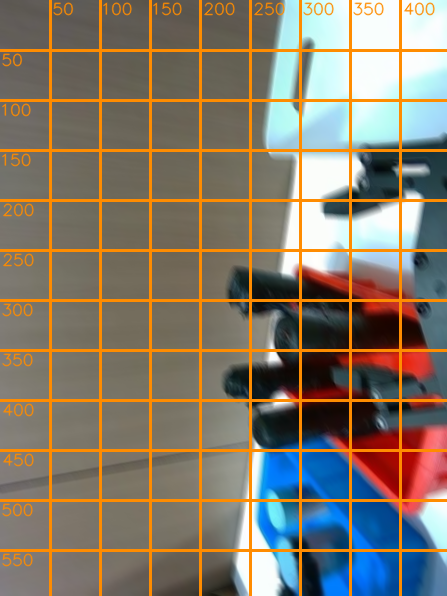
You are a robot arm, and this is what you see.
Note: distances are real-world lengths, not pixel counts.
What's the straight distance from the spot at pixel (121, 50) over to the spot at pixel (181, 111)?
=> About 10.3 cm.
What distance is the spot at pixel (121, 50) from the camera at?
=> Roughly 47.5 cm from the viewpoint.
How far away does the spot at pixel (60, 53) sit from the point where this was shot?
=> Estimated at 45.3 cm.
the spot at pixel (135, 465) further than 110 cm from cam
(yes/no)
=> no
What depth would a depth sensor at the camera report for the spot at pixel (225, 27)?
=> I'd say 50.9 cm.
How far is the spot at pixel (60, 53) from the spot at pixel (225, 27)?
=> approx 22.6 cm
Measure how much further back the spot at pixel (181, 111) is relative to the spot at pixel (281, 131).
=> It's 6.9 cm farther away.
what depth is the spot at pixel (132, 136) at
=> I'd estimate 51.2 cm.
